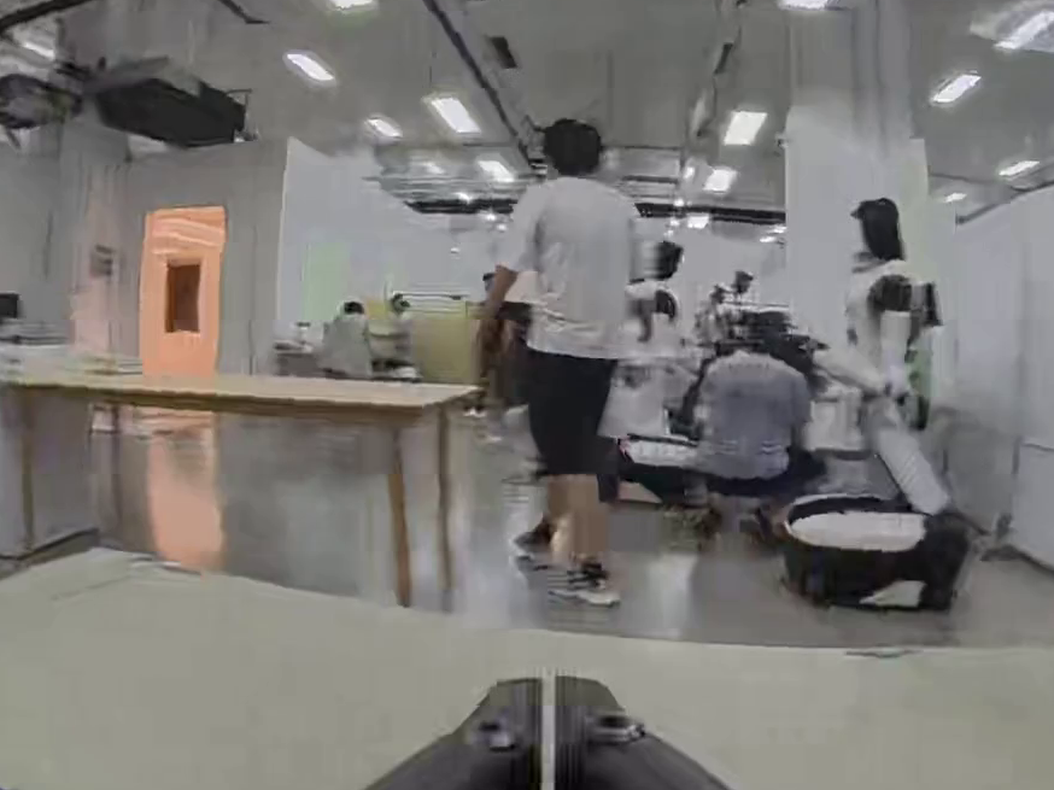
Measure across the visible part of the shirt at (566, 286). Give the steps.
True span ≈ 64.5 cm
Edges: (551, 354), (592, 180)
Apparent span = √((592 - 551)² + (354 - 180)²) = 179 px
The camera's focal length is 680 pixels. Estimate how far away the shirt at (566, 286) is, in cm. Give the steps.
Distance from the camera = focal length · true span / apparent span = 680 · 64.5 / 179 = 245.0 cm
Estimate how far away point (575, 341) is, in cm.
245.3
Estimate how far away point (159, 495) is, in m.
3.585
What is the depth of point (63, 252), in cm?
632.4
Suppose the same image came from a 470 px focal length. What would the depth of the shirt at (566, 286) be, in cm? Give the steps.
Distance from the camera = focal length · true span / apparent span = 470 · 64.5 / 179 = 169.4 cm
